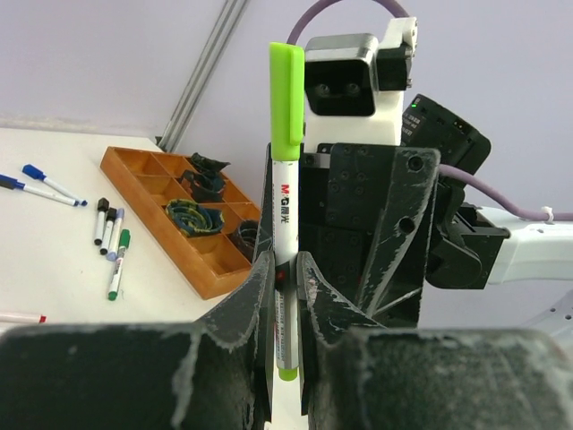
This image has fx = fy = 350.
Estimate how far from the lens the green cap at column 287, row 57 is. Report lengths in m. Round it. 0.12 m
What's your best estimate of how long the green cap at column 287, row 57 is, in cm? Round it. 4 cm
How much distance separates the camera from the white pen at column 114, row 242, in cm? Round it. 51 cm
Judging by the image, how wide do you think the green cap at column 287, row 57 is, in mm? 12 mm
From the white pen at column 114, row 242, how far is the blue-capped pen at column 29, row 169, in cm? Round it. 18 cm
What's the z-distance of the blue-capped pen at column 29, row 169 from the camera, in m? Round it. 0.53 m
